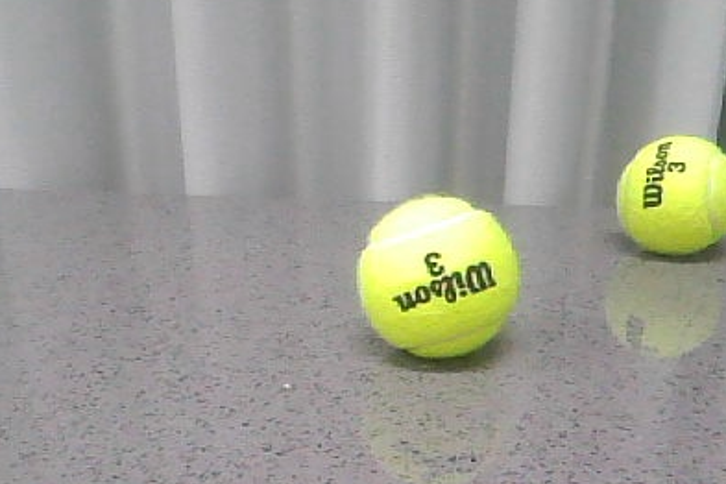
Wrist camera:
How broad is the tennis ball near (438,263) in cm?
6.4
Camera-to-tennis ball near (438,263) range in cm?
35.9
